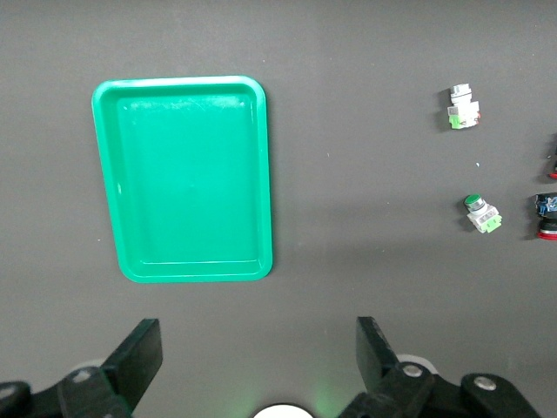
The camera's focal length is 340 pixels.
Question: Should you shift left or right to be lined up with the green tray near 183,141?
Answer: Left

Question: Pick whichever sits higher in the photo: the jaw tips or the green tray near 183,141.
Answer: The green tray near 183,141

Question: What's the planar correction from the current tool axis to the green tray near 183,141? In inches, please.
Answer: Left: 5.9 inches / up: 5.7 inches

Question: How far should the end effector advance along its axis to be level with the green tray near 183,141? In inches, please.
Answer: About 15.7 inches

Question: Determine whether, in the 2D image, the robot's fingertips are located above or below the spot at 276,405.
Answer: Above

